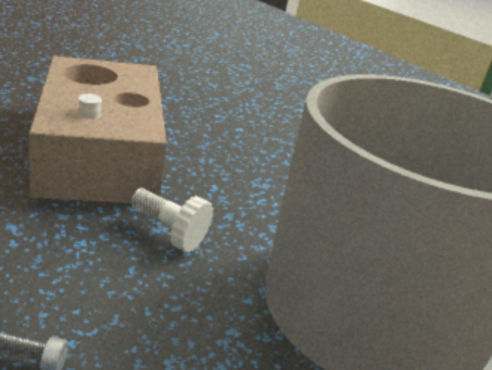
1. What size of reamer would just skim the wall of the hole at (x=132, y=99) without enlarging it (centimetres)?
Roughly 1.9 cm.
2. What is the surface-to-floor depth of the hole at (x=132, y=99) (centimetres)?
Roughly 0.7 cm.
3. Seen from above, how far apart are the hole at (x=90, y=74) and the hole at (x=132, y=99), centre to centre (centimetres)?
Roughly 3.9 cm.
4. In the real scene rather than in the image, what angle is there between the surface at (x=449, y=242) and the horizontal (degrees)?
Roughly 89 degrees.
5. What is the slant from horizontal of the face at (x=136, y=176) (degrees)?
Roughly 90 degrees.
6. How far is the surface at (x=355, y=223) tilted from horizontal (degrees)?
Roughly 89 degrees.
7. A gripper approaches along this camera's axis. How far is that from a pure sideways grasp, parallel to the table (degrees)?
Roughly 30 degrees.
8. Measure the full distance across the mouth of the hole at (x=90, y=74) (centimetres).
Roughly 3.1 cm.
